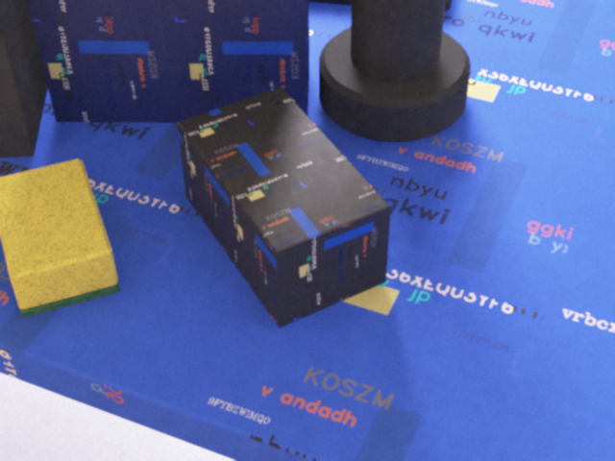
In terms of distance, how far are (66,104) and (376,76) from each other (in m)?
0.21

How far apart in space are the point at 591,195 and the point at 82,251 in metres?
0.31

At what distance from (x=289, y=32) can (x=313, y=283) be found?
0.581ft

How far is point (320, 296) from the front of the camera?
0.56 m

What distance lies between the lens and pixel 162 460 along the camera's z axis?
3.959ft

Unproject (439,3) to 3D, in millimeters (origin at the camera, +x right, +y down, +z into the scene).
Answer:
(82, -141, 632)

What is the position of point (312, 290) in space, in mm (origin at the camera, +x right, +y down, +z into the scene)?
(3, 33, 551)

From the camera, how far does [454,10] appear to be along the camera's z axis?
786mm

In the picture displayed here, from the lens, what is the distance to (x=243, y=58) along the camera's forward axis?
65.0cm

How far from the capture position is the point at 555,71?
727 millimetres

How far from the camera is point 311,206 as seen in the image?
1.769 ft

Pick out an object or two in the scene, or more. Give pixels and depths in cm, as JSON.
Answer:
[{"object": "box", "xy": [284, 205], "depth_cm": 54.0}]

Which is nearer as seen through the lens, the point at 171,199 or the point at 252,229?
the point at 252,229

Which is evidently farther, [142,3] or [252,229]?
[142,3]

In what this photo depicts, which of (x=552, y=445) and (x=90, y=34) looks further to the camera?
(x=90, y=34)

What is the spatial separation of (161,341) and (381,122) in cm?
21.0

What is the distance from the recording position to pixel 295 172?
55.9 centimetres

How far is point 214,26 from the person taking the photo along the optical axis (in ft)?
2.08
